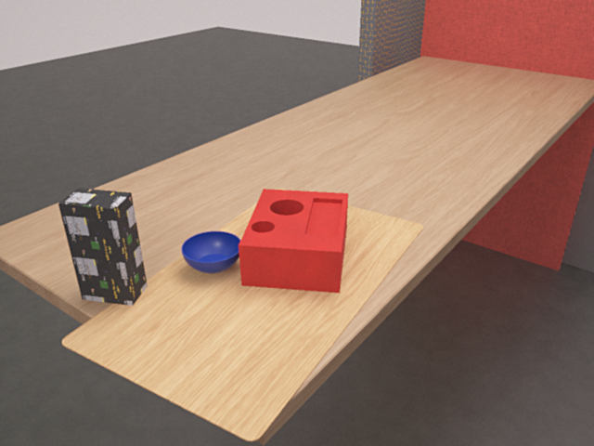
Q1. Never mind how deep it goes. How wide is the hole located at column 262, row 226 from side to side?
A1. roughly 34 millimetres

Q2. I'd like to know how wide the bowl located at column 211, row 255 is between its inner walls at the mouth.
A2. roughly 83 millimetres

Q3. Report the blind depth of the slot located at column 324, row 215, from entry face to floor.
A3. roughly 8 millimetres

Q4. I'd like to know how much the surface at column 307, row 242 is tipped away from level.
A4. roughly 0°

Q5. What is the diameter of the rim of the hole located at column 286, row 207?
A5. roughly 51 millimetres

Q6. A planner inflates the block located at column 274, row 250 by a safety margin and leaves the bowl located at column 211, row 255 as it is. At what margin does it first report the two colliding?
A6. roughly 7 millimetres

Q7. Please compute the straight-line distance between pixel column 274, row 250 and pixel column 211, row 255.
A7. roughly 134 millimetres

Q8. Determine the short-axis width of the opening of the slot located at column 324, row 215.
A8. roughly 45 millimetres

